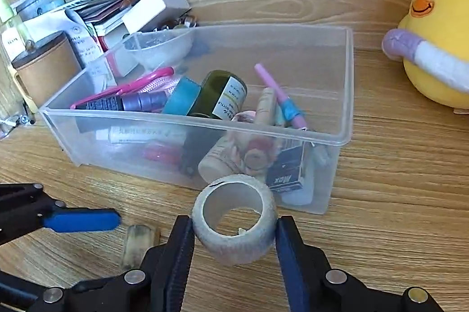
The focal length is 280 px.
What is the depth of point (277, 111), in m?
0.229
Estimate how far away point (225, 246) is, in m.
0.109
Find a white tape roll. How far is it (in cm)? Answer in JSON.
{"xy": [233, 191], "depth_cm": 13.0}
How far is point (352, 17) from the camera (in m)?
0.316
